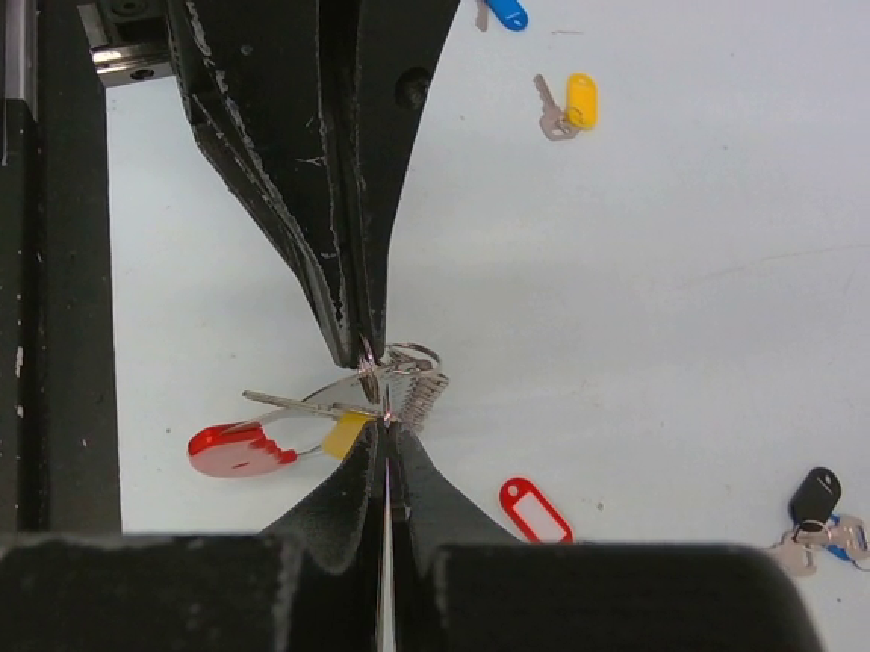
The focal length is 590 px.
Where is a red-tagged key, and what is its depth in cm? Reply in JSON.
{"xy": [525, 506], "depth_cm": 31.8}
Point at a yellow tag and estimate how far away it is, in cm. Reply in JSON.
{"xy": [583, 91], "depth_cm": 41.2}
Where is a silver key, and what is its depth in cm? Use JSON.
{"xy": [556, 127], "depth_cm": 40.1}
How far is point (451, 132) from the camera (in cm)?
38.2
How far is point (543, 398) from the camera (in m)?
0.342
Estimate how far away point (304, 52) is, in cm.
10.0
